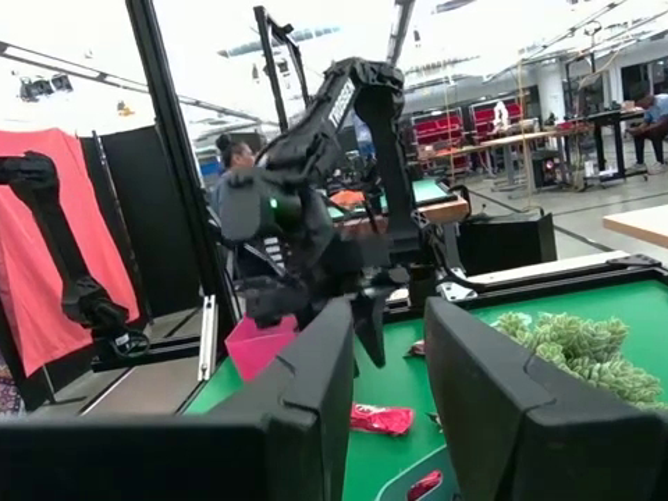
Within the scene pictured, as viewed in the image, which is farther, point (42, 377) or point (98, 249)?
point (98, 249)

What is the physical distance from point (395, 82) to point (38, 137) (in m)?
3.45

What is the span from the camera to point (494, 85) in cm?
485.8

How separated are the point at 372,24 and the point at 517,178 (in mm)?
2302

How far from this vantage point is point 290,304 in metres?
0.43

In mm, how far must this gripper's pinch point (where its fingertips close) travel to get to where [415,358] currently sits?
549

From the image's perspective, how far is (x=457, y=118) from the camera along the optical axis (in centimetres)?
496.3

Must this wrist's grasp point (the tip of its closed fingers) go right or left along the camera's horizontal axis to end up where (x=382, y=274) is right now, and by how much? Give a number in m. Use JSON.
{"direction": "right", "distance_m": 0.042}

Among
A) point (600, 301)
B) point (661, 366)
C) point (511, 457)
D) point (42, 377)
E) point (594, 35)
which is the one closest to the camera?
point (511, 457)

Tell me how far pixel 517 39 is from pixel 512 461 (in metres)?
5.52

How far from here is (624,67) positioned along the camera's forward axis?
15.249 ft

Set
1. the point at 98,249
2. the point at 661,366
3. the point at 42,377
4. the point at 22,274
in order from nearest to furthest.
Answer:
the point at 661,366
the point at 22,274
the point at 42,377
the point at 98,249

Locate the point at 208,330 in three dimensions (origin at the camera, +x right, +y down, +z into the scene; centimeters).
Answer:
(-22.2, 14.1, 80.3)

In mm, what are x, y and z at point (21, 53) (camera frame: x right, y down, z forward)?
(-2232, -1408, 3235)

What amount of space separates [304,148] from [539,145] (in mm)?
5061

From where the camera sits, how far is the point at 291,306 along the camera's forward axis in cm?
43.0

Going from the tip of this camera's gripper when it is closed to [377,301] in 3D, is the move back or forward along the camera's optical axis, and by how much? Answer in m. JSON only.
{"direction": "forward", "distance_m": 0.377}

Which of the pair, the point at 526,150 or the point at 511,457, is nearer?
the point at 511,457

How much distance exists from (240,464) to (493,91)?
5435 mm

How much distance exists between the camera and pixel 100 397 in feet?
9.77

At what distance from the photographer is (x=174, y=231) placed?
12.354 feet

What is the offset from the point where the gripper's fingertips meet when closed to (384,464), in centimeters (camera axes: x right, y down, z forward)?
(3.5, 18.4, 31.6)

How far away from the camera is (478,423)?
7.3 centimetres

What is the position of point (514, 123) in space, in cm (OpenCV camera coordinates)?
(199.2, -140.6, 491.8)

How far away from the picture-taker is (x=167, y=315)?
394.5 centimetres

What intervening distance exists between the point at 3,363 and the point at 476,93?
4778 mm

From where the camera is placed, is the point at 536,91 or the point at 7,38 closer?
the point at 7,38
